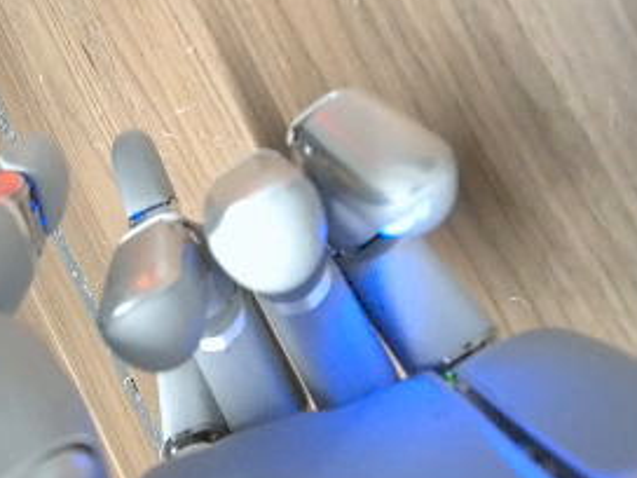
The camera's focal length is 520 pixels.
The spot at pixel [162, 357] vs the spot at pixel [85, 26]: is the first one farther from the camera? True or false? False.
Depth of the spot at pixel [462, 219] from the viewer? A rough figure will do. Approx. 0.19 m.
Depth of the spot at pixel [467, 76] from the viewer? A rough figure will do. Approx. 0.18 m.
From where this photo was taken, how far away is the spot at pixel [588, 50]? A rough figure will do. Approx. 0.16 m.
Could you estimate how far the spot at pixel [179, 144] is from the camera? A rough figure will do. Approx. 0.26 m.
Determine the distance from the spot at pixel [85, 26] to the spot at pixel [179, 144]. A rough figure will do. Approx. 0.09 m.
